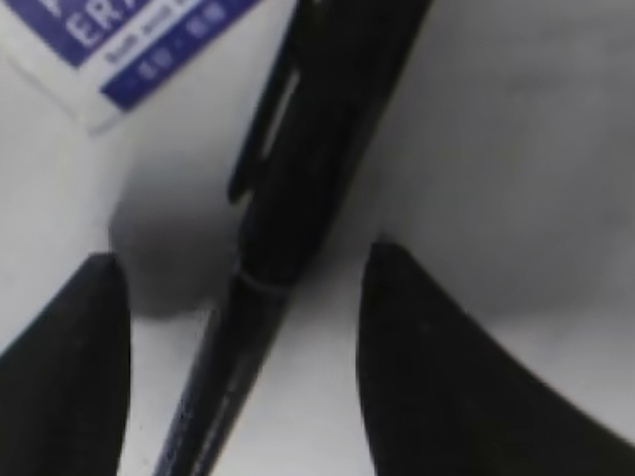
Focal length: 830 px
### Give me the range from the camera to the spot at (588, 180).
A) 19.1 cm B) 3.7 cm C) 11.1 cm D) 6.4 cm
C

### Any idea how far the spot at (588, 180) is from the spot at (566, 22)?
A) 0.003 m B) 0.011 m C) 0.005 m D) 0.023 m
D

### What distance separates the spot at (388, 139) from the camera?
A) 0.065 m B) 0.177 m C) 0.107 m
C

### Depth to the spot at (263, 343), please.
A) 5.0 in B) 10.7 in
A

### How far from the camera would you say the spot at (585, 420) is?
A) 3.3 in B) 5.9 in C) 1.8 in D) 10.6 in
A

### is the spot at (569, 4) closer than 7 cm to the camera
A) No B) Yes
A

